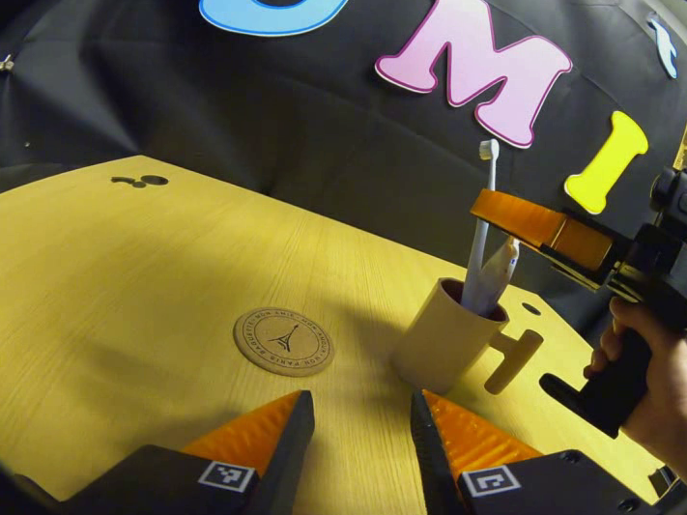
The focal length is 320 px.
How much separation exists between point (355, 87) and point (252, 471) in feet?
1.87

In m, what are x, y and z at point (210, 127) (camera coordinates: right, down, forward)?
(-0.263, -0.285, 0.514)

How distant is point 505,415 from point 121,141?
0.83m

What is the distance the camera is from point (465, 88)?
1.500 feet

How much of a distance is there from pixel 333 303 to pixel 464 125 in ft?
1.44

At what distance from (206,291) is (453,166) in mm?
496

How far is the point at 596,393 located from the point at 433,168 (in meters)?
0.51

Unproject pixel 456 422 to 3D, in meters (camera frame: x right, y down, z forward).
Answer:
(0.047, 0.081, 0.109)

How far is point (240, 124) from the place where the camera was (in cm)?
51.3

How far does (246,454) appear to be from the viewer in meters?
0.09

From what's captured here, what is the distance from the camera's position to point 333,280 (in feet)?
1.34

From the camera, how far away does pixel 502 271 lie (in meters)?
0.23

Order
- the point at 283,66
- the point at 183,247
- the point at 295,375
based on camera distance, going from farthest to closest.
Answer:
the point at 283,66
the point at 183,247
the point at 295,375

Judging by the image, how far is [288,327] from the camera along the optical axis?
282 millimetres

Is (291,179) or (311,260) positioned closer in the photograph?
(311,260)

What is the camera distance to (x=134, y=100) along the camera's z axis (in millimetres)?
436

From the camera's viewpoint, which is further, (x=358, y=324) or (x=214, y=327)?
(x=358, y=324)

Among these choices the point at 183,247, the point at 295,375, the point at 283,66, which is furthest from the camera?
the point at 283,66

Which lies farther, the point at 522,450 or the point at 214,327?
the point at 214,327

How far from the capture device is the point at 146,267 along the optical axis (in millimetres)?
270

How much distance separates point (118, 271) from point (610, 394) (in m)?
0.43

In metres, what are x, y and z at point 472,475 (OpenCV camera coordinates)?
(0.037, 0.076, 0.066)

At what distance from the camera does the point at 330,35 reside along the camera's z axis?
404mm
